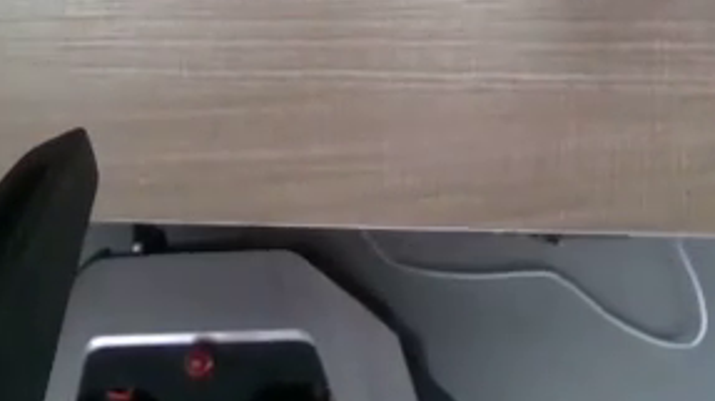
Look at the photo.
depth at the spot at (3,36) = 14 inches
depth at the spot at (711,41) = 13 inches
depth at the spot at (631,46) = 13 inches
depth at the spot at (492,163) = 13 inches
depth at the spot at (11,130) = 14 inches
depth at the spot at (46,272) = 4 inches
